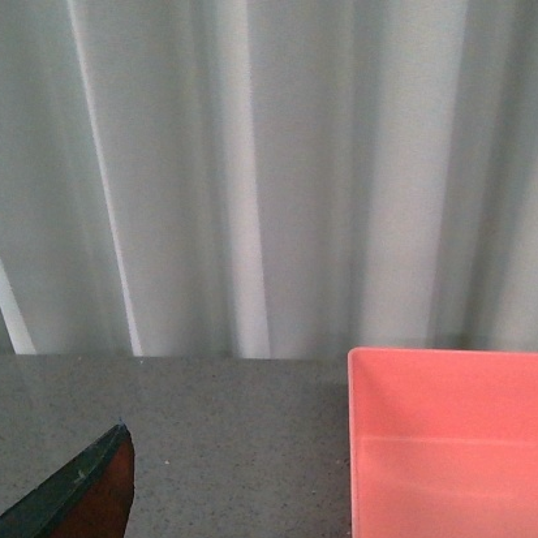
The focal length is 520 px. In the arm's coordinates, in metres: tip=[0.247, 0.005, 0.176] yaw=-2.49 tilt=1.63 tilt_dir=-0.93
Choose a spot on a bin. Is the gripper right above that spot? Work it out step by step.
Bin: at (493, 494)
Going straight down, the gripper lands: below the image
Offset right in the image ≈ 0.162 m
Offset up in the image ≈ 0.259 m
Image right, in the arm's axes = (cos(yaw), sin(yaw)) = (cos(-2.49), sin(-2.49)) = (-0.795, -0.606)
Image up, in the arm's axes = (-sin(yaw), cos(yaw)) = (0.606, -0.795)
Move = offset right · image right + offset up · image up = 0.162 · (-0.795, -0.606) + 0.259 · (0.606, -0.795) = (0.028, -0.304) m
Target = tip + move = (0.247, 0.005) + (0.028, -0.304) = (0.275, -0.299) m
Length of the move = √(0.028² + (-0.304)²) = 0.305 m
Lined up (within 0.02 m)? 0.305 ≥ 0.02, so no
